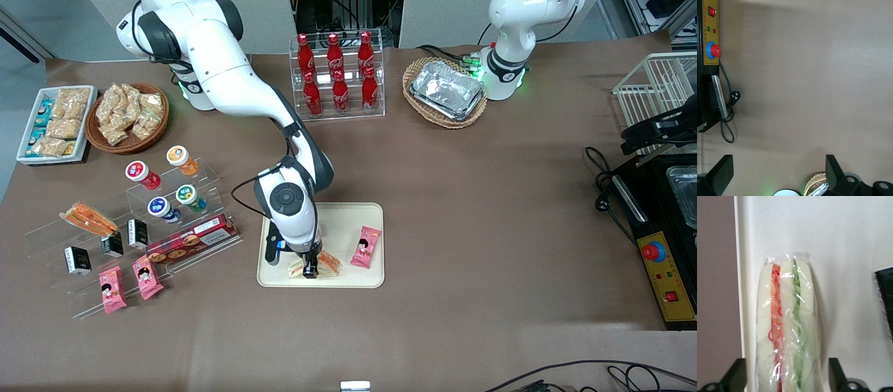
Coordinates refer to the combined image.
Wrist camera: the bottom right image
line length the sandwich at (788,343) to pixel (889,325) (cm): 8.8
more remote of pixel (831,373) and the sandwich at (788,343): sandwich at (788,343)
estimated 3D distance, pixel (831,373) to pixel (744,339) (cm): 12.6
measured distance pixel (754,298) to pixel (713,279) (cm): 5.4
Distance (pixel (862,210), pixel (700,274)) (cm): 18.3
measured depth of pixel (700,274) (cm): 22.4
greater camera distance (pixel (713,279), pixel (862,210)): pixel (713,279)
